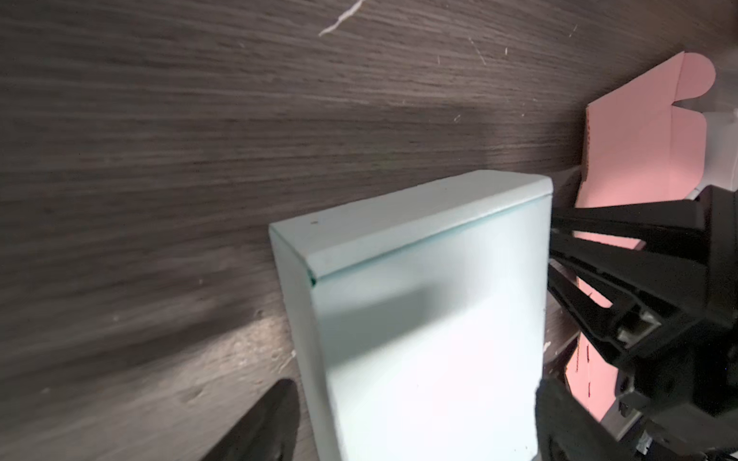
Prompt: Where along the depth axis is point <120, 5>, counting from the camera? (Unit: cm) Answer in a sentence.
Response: Point <120, 5> sits 8.6 centimetres from the camera.

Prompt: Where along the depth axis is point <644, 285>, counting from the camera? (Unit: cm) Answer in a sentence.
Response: Point <644, 285> sits 11.3 centimetres from the camera.

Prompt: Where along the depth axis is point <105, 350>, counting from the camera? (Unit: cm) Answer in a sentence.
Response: Point <105, 350> sits 10.4 centimetres from the camera.

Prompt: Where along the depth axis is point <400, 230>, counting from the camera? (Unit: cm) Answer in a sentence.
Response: Point <400, 230> sits 9.3 centimetres from the camera.

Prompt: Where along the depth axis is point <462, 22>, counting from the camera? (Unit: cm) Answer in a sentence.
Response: Point <462, 22> sits 13.0 centimetres from the camera.

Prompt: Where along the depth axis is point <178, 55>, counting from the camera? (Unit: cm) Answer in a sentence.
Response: Point <178, 55> sits 9.3 centimetres from the camera.

